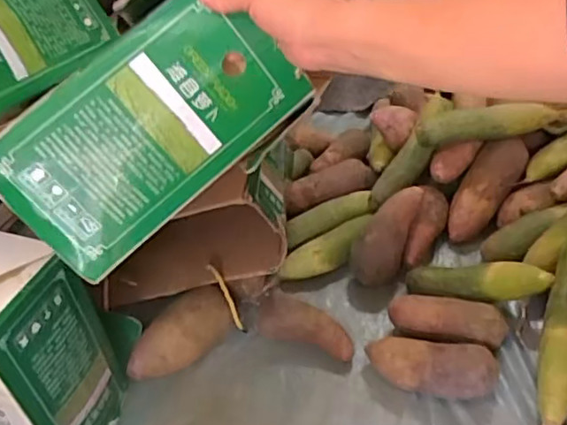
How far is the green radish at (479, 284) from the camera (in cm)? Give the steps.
Opposite edges: (405, 281), (553, 281)
Actual size ≈ 20.0 cm
Apparent size = 553 − 405 = 148 px
Focal length ≈ 590 px
Depth = focal length × actual size ÷ apparent size = 590 × 20.0 ÷ 148 = 79.7 cm
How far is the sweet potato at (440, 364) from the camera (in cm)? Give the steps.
Opposite edges: (369, 359), (499, 372)
Actual size ≈ 16.2 cm
Apparent size = √((499 − 369)² + (372 − 359)²) = 131 px
Depth = focal length × actual size ÷ apparent size = 590 × 16.2 ÷ 131 = 73.0 cm
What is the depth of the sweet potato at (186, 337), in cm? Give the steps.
Opposite edges: (129, 375), (223, 297)
Actual size ≈ 16.6 cm
Apparent size = √((223 − 129)² + (375 − 297)²) = 122 px
Depth = focal length × actual size ÷ apparent size = 590 × 16.6 ÷ 122 = 80.3 cm
